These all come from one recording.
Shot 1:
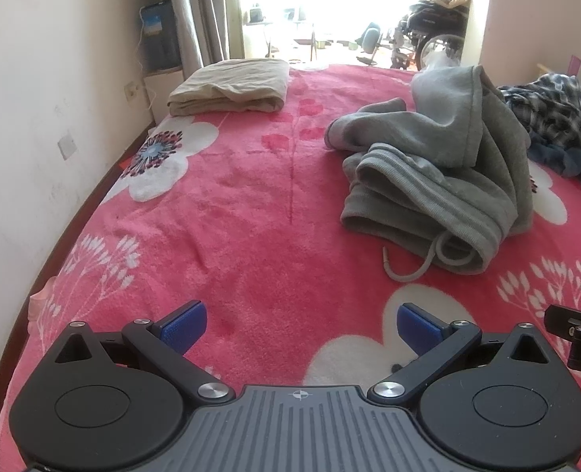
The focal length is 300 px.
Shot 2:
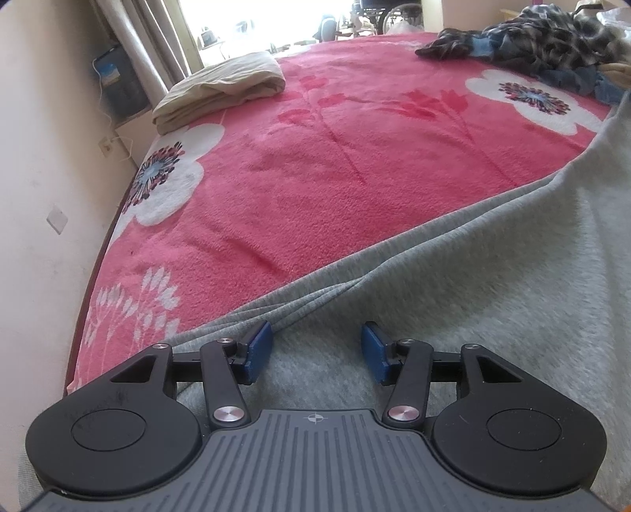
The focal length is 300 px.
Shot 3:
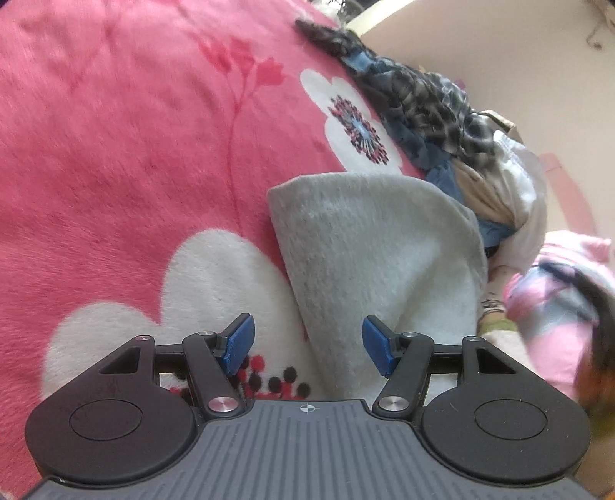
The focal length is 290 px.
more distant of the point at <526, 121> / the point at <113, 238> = the point at <526, 121>
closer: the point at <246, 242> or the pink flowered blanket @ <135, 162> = the pink flowered blanket @ <135, 162>
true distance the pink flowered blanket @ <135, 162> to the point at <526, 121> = 185.6 centimeters
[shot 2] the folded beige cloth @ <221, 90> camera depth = 38.8 centimeters
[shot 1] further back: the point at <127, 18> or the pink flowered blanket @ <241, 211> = the point at <127, 18>
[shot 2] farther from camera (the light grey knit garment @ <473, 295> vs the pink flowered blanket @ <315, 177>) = the pink flowered blanket
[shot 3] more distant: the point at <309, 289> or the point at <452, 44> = the point at <452, 44>
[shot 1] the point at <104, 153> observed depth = 111.3 centimeters
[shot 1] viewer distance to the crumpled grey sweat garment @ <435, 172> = 27.8 centimeters
